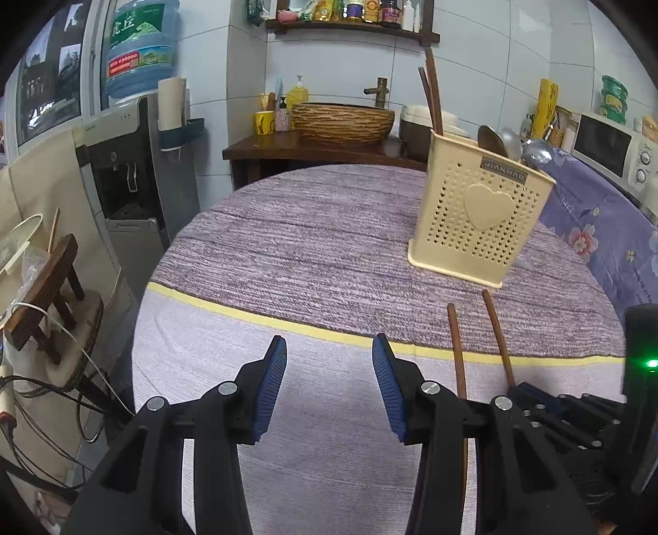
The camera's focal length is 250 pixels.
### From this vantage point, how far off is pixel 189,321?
The depth is 21 cm.

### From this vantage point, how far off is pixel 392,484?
The depth is 12 cm.

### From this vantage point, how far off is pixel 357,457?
The depth is 14 cm.

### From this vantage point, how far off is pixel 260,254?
The depth is 29 cm.

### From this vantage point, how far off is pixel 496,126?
The depth is 93 cm.

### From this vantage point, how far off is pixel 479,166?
The depth is 19 cm.

